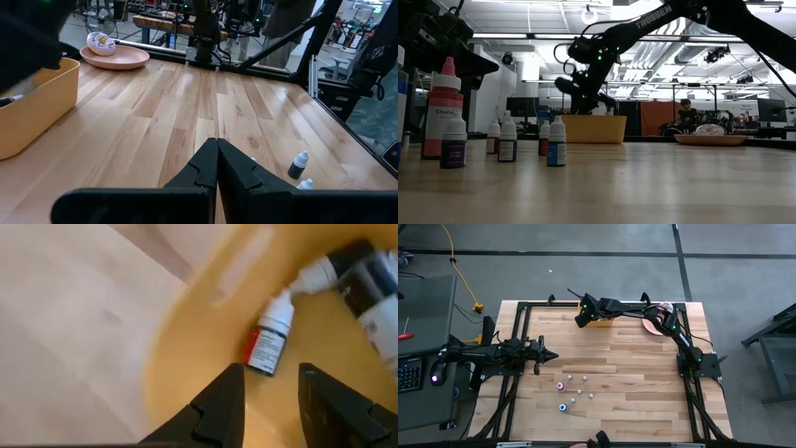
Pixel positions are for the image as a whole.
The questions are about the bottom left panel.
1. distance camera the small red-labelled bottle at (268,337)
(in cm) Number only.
16.3
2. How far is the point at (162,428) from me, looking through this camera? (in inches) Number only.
2.6
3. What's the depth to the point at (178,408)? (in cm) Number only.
12.3
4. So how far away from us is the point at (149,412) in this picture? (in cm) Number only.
11.2
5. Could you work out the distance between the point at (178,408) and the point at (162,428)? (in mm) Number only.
58
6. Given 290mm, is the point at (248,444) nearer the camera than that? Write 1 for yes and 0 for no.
1
